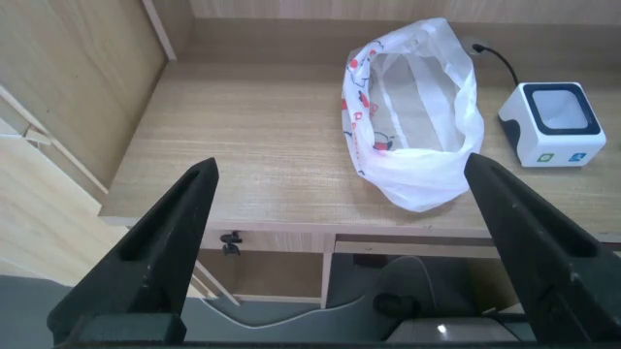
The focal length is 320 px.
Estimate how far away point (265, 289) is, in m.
0.94
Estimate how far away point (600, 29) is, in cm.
65.8
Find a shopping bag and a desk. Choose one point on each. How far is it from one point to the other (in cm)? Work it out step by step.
Shopping bag: at (417, 107), depth ≈ 52.9 cm
Desk: at (243, 145), depth ≈ 48.6 cm
Difference in the image plane ≈ 28.6 cm
Depth difference = 52.9 - 48.6 = 4.3 cm
Distance = √(difference in the image plane² + depth difference²) = √(28.6² + 4.3²) = 28.9 cm
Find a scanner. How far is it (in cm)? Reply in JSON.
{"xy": [551, 122], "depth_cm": 43.7}
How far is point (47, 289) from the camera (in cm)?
109.7
